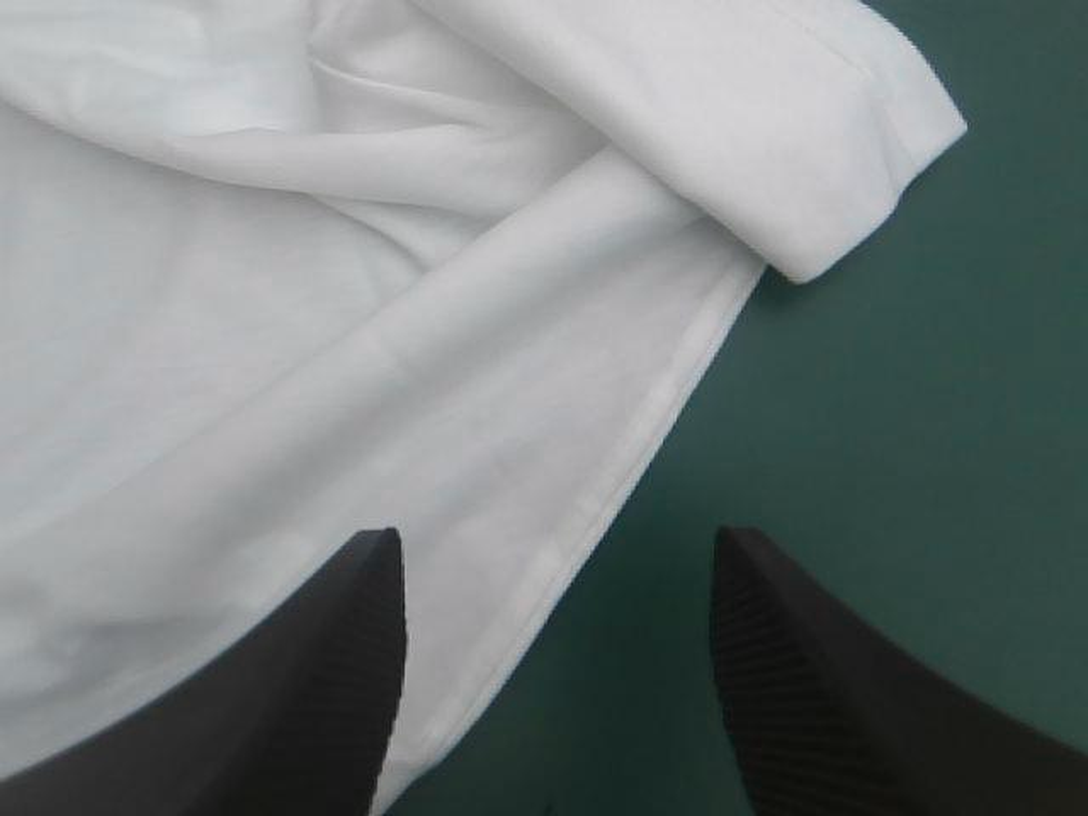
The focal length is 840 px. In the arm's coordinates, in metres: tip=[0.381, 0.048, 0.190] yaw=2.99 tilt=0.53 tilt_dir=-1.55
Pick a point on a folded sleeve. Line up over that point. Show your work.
Folded sleeve: at (815, 155)
Going straight down, the gripper lands at: (581, 549)
Error right in the picture ≈ 0.058 m
Error up in the picture ≈ 0.101 m
Picture right, in the arm's axes = (cos(yaw), sin(yaw)) = (cos(2.99), sin(2.99)) = (-0.989, 0.151)
Picture up, in the arm's axes = (-sin(yaw), cos(yaw)) = (-0.151, -0.989)
Move = error right × picture right + error up × picture up = 0.058 × (-0.989, 0.151) + 0.101 × (-0.151, -0.989) = (-0.073, -0.091) m
Goal = tip + move = (0.381, 0.048) + (-0.073, -0.091) = (0.308, -0.043) m
Distance to move = √((-0.073)² + (-0.091)²) = 0.117 m
Lined up before moving (within 0.02 m)? 0.117 ≥ 0.02, so no
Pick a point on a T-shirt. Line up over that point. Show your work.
T-shirt: at (340, 340)
Going straight down, the gripper lands at: (581, 549)
Error right in the picture ≈ -0.069 m
Error up in the picture ≈ 0.056 m
Picture right, in the arm's axes = (cos(yaw), sin(yaw)) = (cos(2.99), sin(2.99)) = (-0.989, 0.151)
Picture up, in the arm's axes = (-sin(yaw), cos(yaw)) = (-0.151, -0.989)
Move = error right × picture right + error up × picture up = -0.069 × (-0.989, 0.151) + 0.056 × (-0.151, -0.989) = (0.060, -0.066) m
Goal = tip + move = (0.381, 0.048) + (0.060, -0.066) = (0.441, -0.018) m
Distance to move = √(0.060² + (-0.066)²) = 0.089 m
Lined up before moving (within 0.02 m)? 0.089 ≥ 0.02, so no
